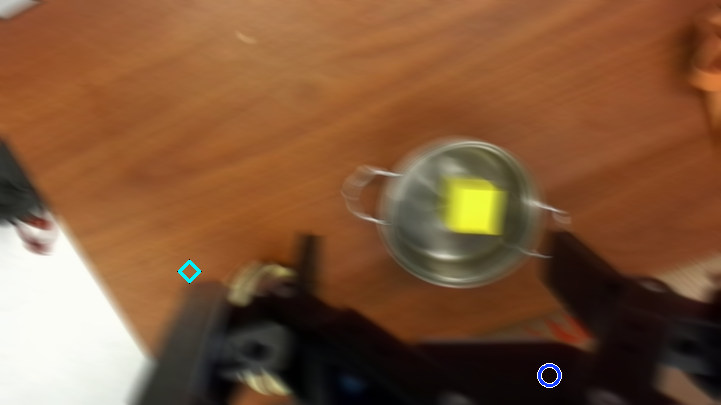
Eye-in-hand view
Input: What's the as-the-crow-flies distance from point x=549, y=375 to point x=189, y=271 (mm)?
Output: 299 millimeters
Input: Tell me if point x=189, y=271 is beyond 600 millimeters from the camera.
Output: No
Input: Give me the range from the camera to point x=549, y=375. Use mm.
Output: 86 millimeters
